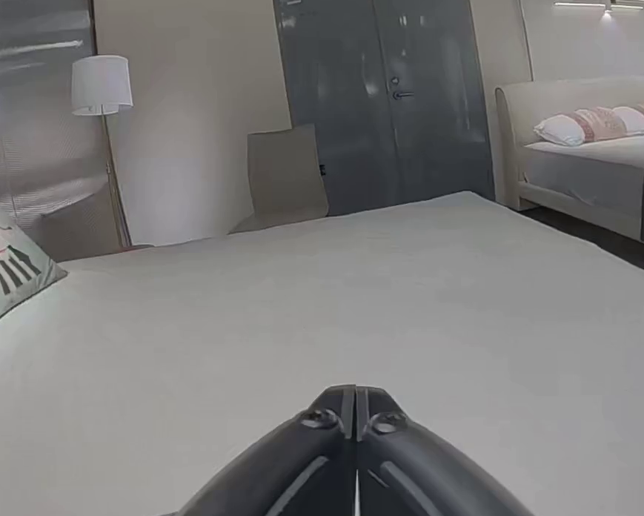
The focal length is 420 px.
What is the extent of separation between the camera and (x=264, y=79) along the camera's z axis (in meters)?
2.73

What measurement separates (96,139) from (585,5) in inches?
154.37

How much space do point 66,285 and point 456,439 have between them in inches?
47.88

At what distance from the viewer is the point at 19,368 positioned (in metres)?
0.66

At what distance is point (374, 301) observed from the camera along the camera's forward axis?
0.73m

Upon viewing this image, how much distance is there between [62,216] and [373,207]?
2.08 metres

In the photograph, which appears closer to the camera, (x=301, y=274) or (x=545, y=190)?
(x=301, y=274)

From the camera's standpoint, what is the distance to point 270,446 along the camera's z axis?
84 mm

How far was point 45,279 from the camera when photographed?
1.16 m

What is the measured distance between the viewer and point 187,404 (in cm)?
52.3

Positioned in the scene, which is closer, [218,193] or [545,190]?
[545,190]

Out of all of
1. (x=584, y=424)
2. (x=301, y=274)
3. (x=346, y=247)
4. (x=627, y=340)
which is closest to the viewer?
(x=584, y=424)

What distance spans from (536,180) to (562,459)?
103.21 inches

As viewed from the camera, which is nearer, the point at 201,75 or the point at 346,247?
the point at 346,247

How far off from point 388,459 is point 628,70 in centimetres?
400.0

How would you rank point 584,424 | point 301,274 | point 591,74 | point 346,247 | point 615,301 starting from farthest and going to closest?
1. point 591,74
2. point 346,247
3. point 301,274
4. point 615,301
5. point 584,424

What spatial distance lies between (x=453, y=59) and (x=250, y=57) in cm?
146.7

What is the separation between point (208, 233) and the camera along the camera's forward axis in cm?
301.2

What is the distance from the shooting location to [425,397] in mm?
454

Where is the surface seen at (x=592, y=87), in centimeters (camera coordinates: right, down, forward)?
(205.9, -127.2, 257.6)

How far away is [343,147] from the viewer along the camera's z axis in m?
2.89

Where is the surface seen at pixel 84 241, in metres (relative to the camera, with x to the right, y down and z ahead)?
(-1.449, -0.066, 2.330)

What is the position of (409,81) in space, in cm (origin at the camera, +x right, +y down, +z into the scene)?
(61.0, -124.7, 276.2)
